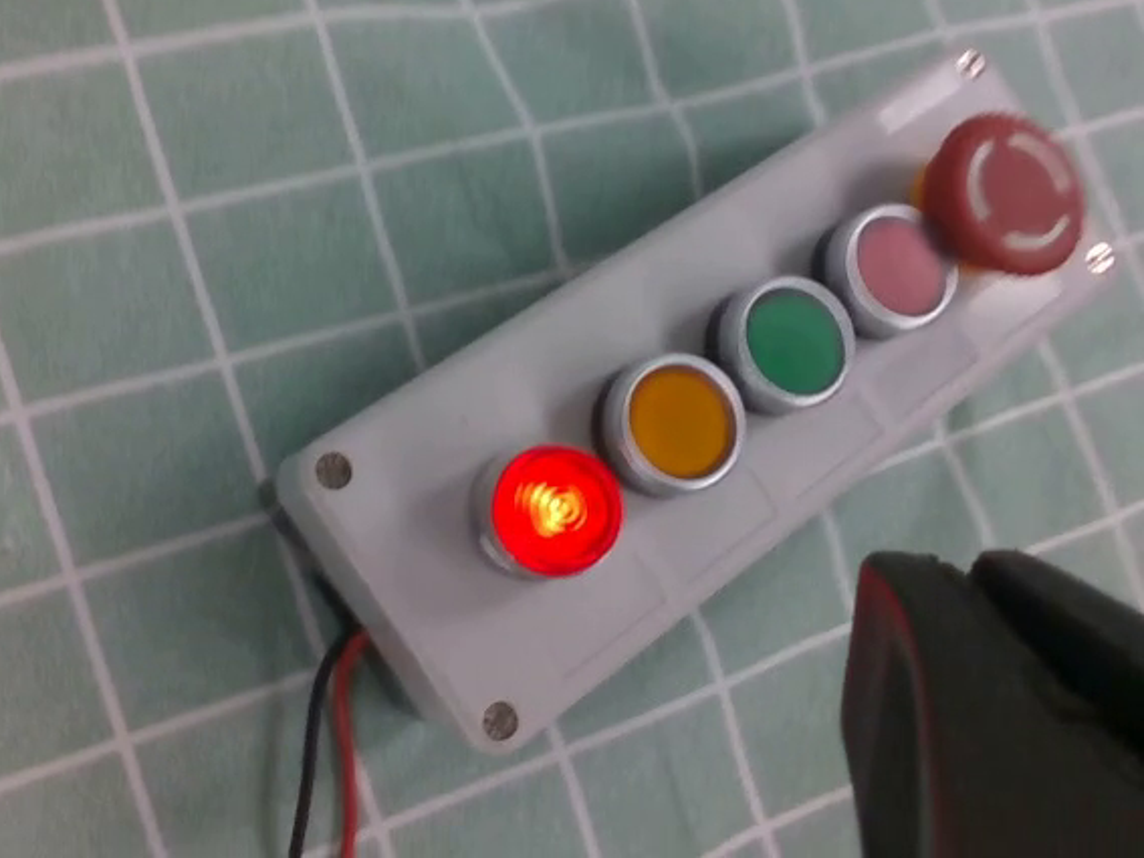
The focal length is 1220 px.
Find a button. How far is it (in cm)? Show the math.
Location: (1003, 190)
Opposite edges: (946, 137), (1066, 257)
Apparent size = √((1066 − 946)² + (257 − 137)²) = 170 px
Physical size ≈ 3.7 cm
Distance = focal length × physical size ÷ apparent size = 1220 × 3.7 ÷ 170 = 26.6 cm
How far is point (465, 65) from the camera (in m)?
0.330
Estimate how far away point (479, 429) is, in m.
0.240
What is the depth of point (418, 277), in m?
0.314
